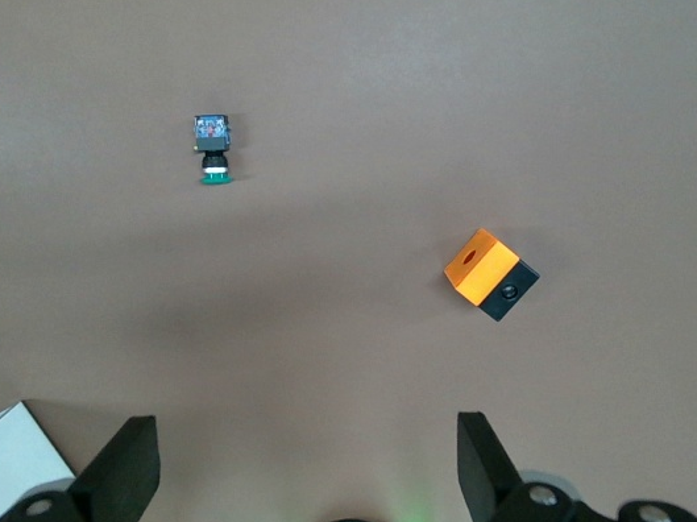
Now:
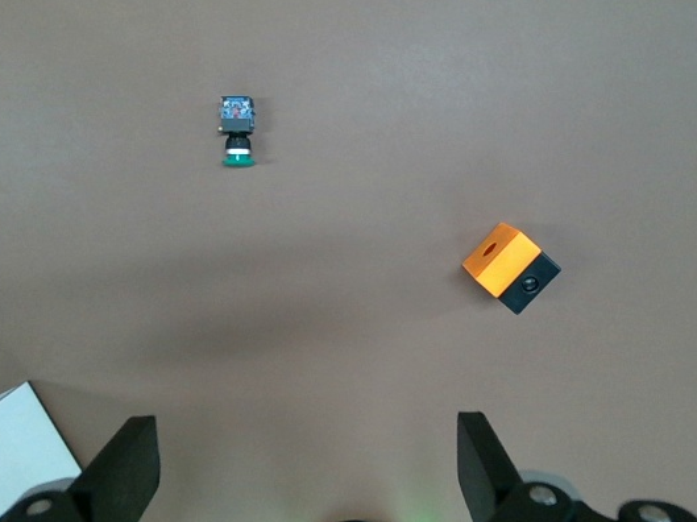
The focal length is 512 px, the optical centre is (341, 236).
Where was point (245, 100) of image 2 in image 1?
[219, 119]
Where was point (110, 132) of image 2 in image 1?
[85, 154]
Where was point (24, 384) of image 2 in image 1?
[18, 404]
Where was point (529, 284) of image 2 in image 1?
[508, 291]
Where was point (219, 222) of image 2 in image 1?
[200, 239]
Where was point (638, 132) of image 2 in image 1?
[615, 133]
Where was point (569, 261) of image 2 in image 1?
[548, 267]
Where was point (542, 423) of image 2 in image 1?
[528, 420]
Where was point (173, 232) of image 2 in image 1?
[155, 251]
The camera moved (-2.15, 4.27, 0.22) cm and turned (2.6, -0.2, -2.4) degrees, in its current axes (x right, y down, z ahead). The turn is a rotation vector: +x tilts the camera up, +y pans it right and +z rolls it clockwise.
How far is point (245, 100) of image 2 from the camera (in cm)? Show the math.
Same point in image 1: (219, 119)
Lens distortion: small
Without the rotation = (219, 119) rotated by (-2.6, 0.2, 2.4) degrees = (227, 138)
Parallax in y = 138 - 100 = 38 px
Pixels from centre = 138 - 236 = -98 px
Depth = (focal length · move down - pixels from centre · move ahead) / parallax = (512 · 4.27 - (-98) · 0.22) / 38 = (2186.24 - (-21.56)) / 38 = 2207.8 / 38 = 58.1 cm
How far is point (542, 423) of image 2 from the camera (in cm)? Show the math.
Same point in image 1: (528, 420)
Lens distortion: small
Without the rotation = (528, 420) rotated by (-2.6, 0.2, 2.4) degrees = (525, 455)
Parallax in y = 455 - 423 = 32 px
Pixels from centre = 455 - 236 = 219 px
Depth = (focal length · move down - pixels from centre · move ahead) / parallax = (512 · 4.27 - 219 · 0.22) / 32 = (2186.24 - 48.18) / 32 = 2138.06 / 32 = 66.8 cm
